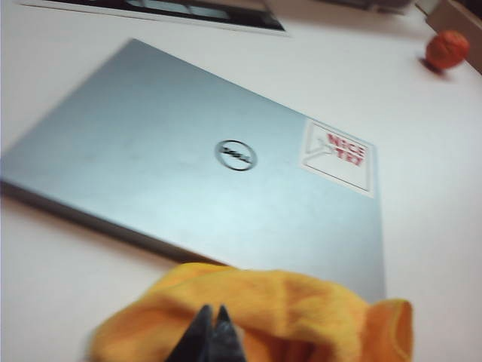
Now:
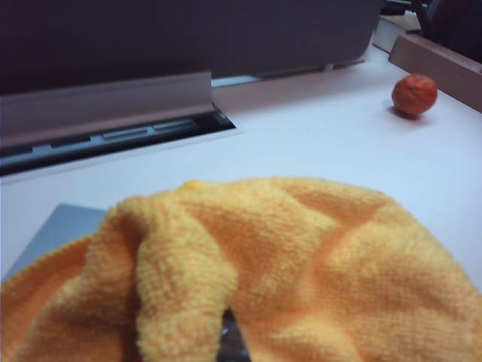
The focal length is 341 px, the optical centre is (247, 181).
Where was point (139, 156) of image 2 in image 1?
[196, 26]
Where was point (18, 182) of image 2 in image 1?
[86, 13]
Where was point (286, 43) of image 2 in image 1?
out of view
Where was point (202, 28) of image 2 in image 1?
out of view
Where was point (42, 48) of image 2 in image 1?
out of view
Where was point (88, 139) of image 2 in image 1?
out of view
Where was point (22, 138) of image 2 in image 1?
out of view
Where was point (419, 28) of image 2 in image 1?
out of view
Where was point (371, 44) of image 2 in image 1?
[414, 3]
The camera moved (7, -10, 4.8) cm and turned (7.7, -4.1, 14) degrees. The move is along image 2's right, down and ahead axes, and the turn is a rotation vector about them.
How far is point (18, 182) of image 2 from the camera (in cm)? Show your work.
Same point in image 1: (86, 13)
Lens distortion: small
Corrected for the turn = (86, 13) rotated by (-7.7, 4.1, -14) degrees = (94, 107)
Parallax in x = 94 - 18 = 76 px
Pixels from centre = 94 - 247 = -153 px
Depth = (focal length * move right - pixels from centre * move ahead) / parallax = (341 * 7 - (-153) * 4.8) / 76 = (2387 - (-734.4)) / 76 = 3121.4 / 76 = 41.1 cm
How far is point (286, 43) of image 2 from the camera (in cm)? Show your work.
Same point in image 1: out of view, so can't triangulate
Depth ≈ 66.4 cm
